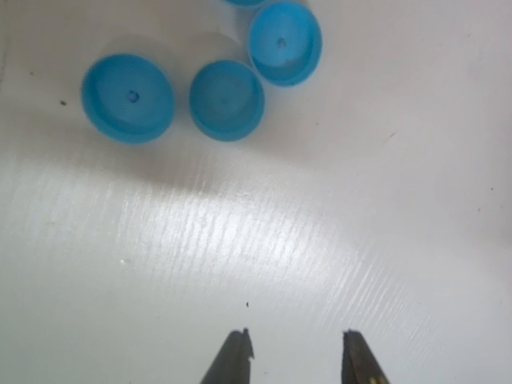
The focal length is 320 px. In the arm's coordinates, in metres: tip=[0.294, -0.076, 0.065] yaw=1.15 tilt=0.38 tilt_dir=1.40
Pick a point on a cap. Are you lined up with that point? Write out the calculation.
Cap: pixel (125, 93)
Spot straight below the gripper: (253, 246)
Error right in the image: about -0.038 m
Error up in the image: about 0.065 m
Image right, in the arm's axes = (cos(yaw), sin(yaw)) = (cos(1.15), sin(1.15)) = (0.408, 0.913)
Image up, in the arm's axes = (-sin(yaw), cos(yaw)) = (-0.913, 0.408)
Move = error right * image right + error up * image up = -0.038 * (0.408, 0.913) + 0.065 * (-0.913, 0.408) = (-0.075, -0.008) m
Goal = tip + move = (0.294, -0.076) + (-0.075, -0.008) = (0.219, -0.084) m
Length of the move = sqrt((-0.075)^2 + (-0.008)^2) = 0.075 m
Lined up (within 0.02 m)? 0.075 >= 0.02, so no
